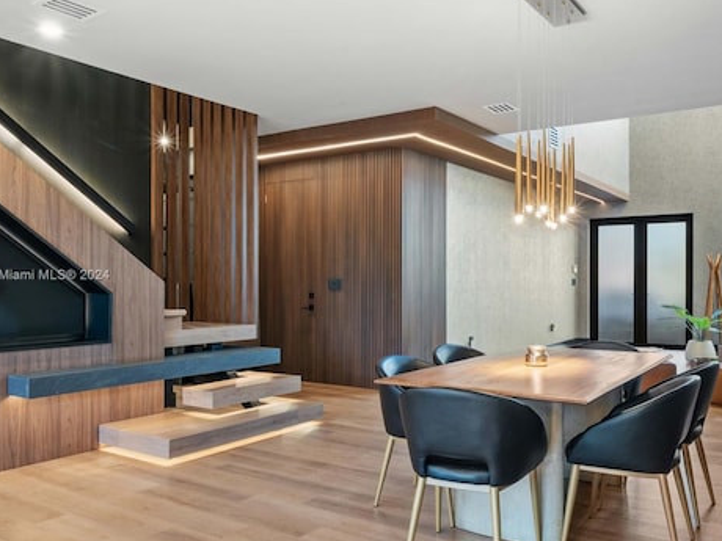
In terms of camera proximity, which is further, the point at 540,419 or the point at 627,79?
the point at 627,79

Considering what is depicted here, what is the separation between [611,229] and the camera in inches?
472

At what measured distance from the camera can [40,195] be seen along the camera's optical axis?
4.53 m

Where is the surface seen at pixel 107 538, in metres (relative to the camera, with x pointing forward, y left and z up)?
(3.18, 1.19, -1.27)

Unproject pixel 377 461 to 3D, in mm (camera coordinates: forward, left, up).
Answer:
(4388, -115, -1287)

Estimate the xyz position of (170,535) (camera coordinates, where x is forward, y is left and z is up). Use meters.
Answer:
(3.20, 0.91, -1.27)

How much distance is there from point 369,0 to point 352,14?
228 millimetres

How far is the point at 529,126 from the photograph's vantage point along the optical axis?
649cm

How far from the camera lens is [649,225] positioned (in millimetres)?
11572

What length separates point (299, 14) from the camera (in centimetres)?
393

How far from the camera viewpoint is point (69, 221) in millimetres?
4680

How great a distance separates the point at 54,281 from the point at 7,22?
1729mm

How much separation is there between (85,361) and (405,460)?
2372mm

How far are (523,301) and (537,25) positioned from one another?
6.25 m

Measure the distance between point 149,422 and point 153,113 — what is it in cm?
255

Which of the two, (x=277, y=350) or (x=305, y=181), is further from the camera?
(x=305, y=181)

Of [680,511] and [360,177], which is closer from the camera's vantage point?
[680,511]

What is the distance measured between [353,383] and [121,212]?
3054 mm

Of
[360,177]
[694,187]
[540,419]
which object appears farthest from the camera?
[694,187]

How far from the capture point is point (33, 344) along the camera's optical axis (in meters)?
4.63

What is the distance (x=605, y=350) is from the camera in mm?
4565

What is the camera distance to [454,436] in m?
2.60

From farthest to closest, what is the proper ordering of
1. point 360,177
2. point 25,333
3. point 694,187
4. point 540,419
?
1. point 694,187
2. point 360,177
3. point 25,333
4. point 540,419
